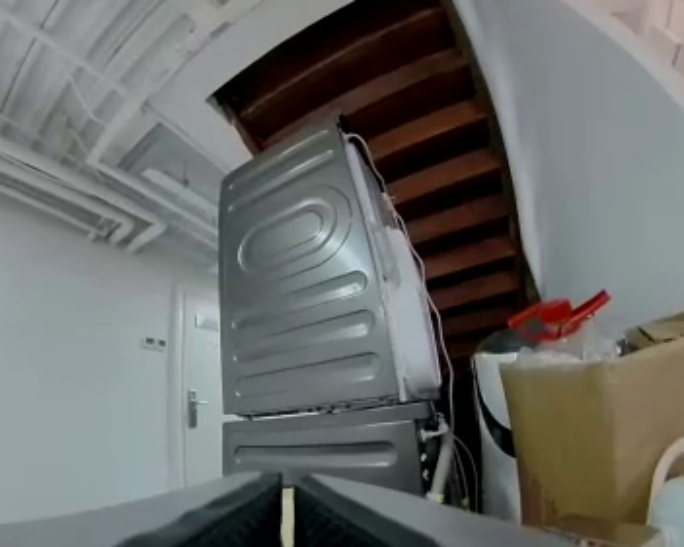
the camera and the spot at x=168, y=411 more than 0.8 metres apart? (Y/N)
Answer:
Y
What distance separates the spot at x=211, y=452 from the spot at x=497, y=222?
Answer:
2.77 metres
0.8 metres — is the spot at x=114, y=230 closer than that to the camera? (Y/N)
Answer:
N
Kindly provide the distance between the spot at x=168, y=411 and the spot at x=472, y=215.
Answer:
2.57 metres
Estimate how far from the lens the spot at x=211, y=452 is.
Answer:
2.02 metres
